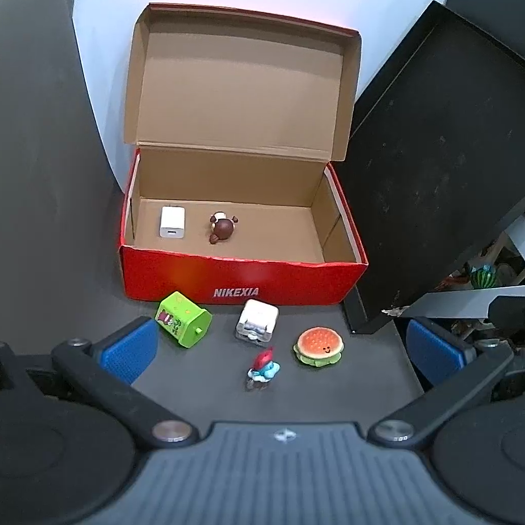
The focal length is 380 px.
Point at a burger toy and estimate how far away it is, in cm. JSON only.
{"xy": [320, 346], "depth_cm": 46.5}
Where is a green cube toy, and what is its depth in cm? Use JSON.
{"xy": [178, 316], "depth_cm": 43.3}
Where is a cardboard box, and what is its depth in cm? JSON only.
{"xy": [241, 101], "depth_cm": 56.2}
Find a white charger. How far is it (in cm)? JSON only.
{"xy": [173, 217], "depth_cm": 57.8}
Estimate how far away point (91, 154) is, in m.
0.472
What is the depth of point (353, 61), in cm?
55.5
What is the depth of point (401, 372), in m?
0.502
